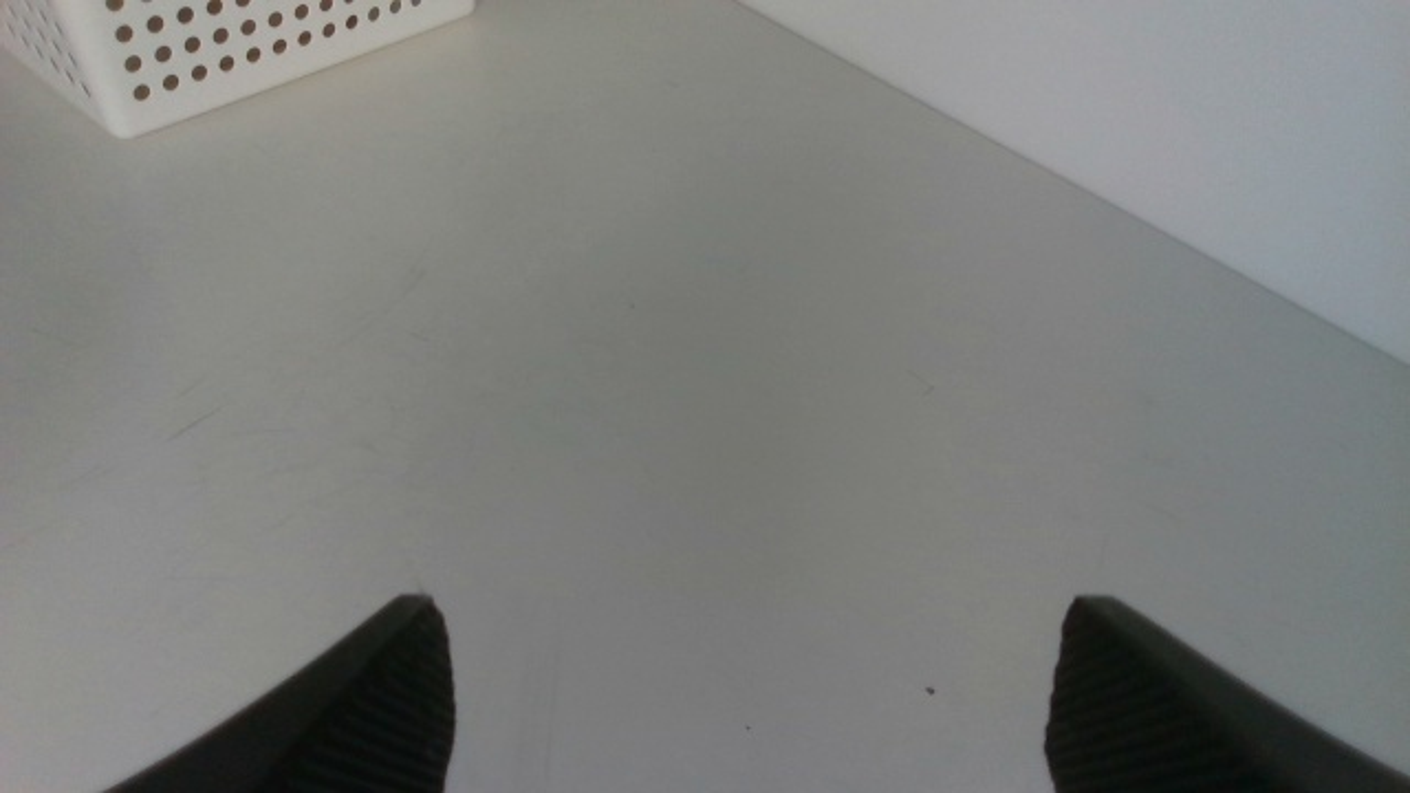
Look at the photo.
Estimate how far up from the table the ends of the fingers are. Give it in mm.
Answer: 223 millimetres
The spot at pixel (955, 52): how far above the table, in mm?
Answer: 23 millimetres
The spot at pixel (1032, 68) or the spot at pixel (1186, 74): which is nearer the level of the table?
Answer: the spot at pixel (1032, 68)
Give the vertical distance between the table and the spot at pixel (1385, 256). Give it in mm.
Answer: 33 millimetres
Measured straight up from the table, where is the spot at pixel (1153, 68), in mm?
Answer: 67 millimetres
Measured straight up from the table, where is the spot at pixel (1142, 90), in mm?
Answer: 54 millimetres
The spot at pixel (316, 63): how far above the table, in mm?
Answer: 0 millimetres
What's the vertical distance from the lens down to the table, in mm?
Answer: 331 millimetres
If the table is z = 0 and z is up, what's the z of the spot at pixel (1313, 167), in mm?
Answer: 57 millimetres
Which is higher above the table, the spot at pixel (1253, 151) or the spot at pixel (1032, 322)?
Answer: the spot at pixel (1253, 151)
